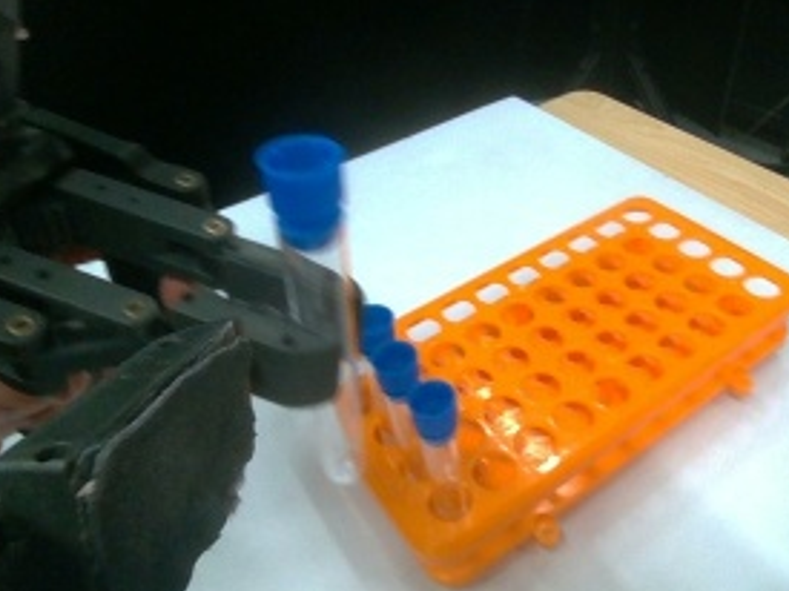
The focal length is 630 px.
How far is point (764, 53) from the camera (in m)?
1.410
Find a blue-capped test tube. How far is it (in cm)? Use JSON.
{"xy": [296, 162], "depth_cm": 12.5}
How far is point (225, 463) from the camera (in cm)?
8.1
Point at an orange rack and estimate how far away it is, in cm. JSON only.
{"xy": [589, 342], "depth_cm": 30.9}
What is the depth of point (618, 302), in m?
0.335
